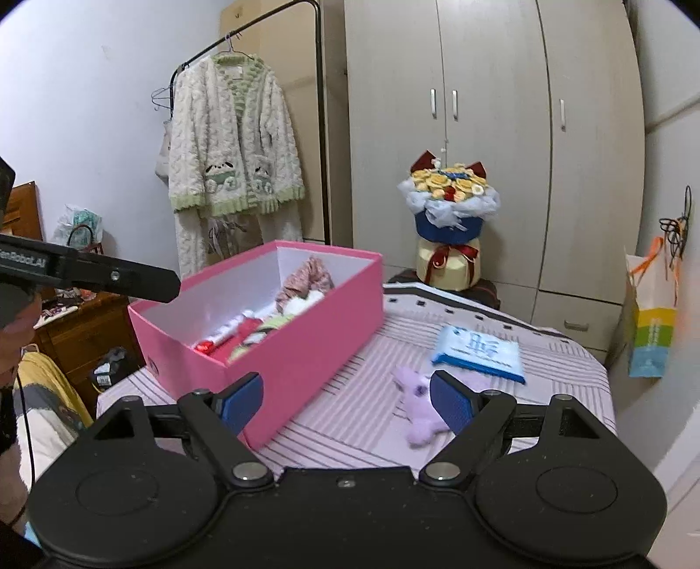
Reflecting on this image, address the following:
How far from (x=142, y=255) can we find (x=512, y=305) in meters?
1.693

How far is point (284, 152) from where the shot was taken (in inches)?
46.66

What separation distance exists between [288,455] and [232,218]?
1.488 metres

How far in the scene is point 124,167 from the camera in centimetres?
121.2

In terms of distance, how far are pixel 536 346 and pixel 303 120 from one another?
1.257m

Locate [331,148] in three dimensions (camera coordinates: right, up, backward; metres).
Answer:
(-0.058, 0.656, -1.268)

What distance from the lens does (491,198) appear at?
76.1cm

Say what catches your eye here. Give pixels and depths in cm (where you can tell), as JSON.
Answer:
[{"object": "flower bouquet", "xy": [448, 218], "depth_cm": 77.5}, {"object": "green yarn ball", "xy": [274, 322]}, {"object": "pink box", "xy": [306, 337], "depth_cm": 31.9}, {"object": "purple plush toy", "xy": [415, 409], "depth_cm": 30.3}, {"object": "blue-and-white packet", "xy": [478, 349], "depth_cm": 38.9}]

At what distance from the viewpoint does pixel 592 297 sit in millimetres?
882

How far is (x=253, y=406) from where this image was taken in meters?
0.122

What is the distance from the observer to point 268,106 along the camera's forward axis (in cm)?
110.0

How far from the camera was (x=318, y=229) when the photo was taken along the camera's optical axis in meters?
1.428

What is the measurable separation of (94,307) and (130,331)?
0.191 meters

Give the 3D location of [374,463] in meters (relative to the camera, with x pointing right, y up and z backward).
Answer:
(0.027, -0.146, -0.273)

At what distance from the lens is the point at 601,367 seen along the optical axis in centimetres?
36.8

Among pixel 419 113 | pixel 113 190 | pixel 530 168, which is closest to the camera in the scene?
pixel 530 168

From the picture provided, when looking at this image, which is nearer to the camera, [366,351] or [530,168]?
[366,351]
